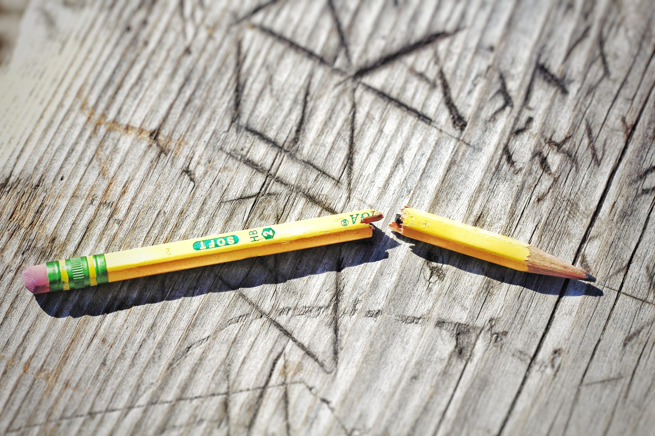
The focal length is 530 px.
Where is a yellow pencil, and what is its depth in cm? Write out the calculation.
Position in the image: (198, 251)
Opposite edges: (23, 279), (382, 217)
Apparent span = sqrt((382 - 23)**2 + (279 - 217)**2) = 364 px
Actual span ~ 9.8 cm
Depth = focal length * actual span / apparent span = 530 * 9.8 / 364 = 14.3 cm
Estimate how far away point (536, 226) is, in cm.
15.3
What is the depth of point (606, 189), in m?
0.15
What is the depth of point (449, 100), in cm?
16.4
